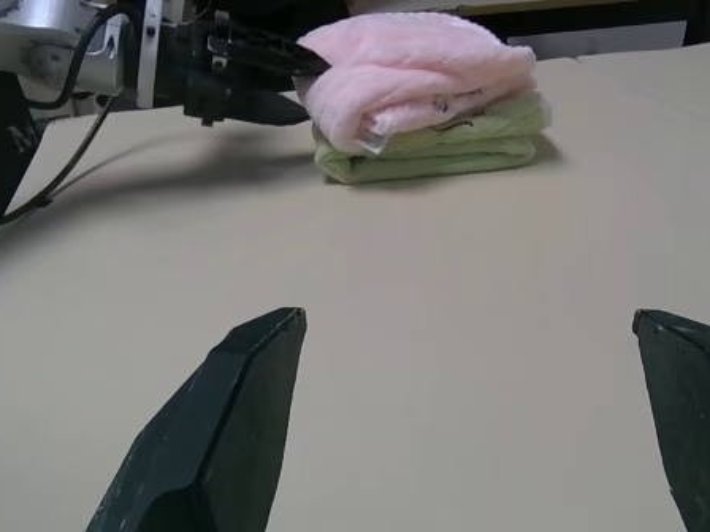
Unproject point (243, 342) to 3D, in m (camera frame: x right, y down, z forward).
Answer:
(-0.018, 0.013, 0.105)

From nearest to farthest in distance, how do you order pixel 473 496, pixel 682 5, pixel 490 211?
pixel 473 496
pixel 490 211
pixel 682 5

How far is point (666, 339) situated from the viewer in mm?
106

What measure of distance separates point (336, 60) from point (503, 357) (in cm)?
28.6

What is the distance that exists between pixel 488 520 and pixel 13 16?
410 mm

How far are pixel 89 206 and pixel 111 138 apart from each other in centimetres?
14.9

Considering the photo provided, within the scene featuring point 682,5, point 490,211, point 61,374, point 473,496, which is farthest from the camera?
point 682,5

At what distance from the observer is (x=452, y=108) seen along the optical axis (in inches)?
18.40

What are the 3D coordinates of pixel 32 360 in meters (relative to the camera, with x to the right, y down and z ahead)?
(-0.154, 0.046, 0.308)

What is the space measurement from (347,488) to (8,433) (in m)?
0.147

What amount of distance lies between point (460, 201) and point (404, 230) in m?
0.060

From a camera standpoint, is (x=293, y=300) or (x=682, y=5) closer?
(x=293, y=300)

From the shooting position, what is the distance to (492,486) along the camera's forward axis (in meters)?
0.221

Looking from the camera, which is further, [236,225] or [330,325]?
[236,225]

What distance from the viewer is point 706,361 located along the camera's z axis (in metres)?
0.092

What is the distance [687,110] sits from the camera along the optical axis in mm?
589

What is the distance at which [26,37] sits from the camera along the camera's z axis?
413mm

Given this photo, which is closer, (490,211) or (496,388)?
(496,388)

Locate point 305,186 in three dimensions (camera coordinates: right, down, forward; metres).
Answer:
(-0.037, -0.059, 0.475)

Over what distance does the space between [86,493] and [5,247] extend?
0.234 meters

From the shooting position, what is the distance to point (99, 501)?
0.763ft

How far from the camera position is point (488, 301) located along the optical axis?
0.325 meters

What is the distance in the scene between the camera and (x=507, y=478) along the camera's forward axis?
223 millimetres
